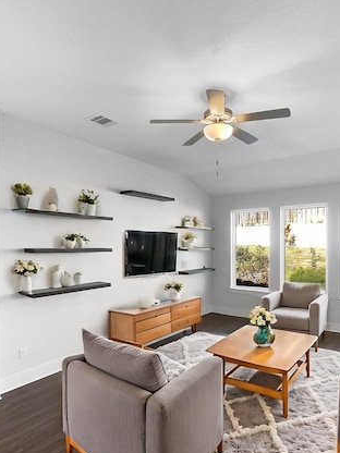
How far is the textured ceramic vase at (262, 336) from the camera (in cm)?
325.4
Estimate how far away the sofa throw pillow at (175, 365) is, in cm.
200.0
